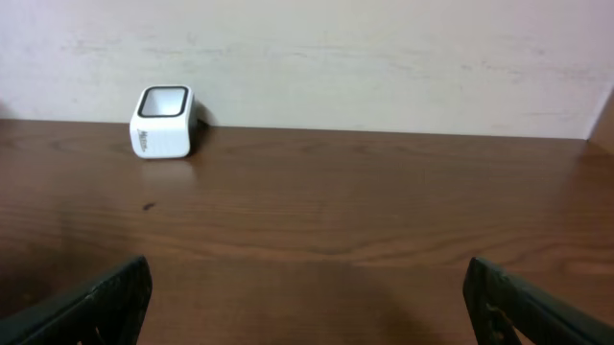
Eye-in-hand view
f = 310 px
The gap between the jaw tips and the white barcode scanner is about 17.6 inches.
